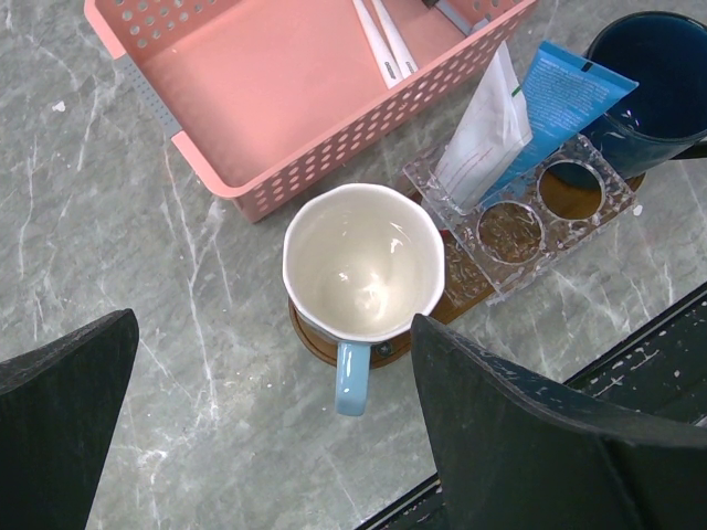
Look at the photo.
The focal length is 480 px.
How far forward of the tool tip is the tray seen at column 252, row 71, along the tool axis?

Close to 12.9 in.

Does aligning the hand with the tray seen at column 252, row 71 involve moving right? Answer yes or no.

No

